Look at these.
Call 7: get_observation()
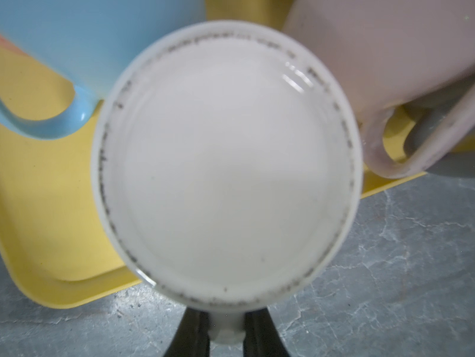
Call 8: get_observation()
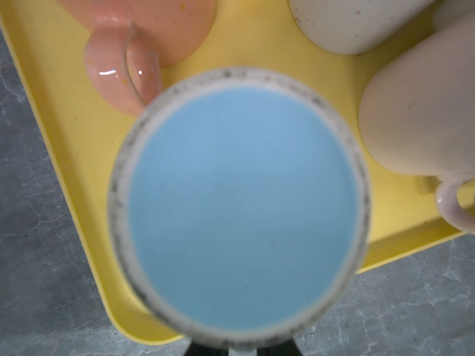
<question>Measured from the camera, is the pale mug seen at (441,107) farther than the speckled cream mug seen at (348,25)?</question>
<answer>No</answer>
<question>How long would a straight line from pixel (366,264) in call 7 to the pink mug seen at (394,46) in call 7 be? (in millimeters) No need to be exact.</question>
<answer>139</answer>
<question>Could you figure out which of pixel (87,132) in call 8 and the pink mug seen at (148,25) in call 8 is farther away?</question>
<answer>pixel (87,132) in call 8</answer>
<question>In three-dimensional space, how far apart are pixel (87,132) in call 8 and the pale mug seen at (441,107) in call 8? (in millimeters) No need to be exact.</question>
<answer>206</answer>
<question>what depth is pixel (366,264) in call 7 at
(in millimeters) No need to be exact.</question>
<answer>155</answer>
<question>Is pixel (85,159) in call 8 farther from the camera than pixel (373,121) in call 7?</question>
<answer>Yes</answer>
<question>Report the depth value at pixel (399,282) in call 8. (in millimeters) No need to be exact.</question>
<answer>156</answer>
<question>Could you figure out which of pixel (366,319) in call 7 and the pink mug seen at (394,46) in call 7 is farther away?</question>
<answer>pixel (366,319) in call 7</answer>
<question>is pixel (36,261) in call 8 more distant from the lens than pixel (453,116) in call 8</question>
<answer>Yes</answer>
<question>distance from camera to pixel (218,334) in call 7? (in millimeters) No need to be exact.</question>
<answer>64</answer>
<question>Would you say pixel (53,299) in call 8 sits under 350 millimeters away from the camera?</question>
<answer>Yes</answer>
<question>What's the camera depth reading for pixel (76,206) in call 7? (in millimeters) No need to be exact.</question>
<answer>132</answer>
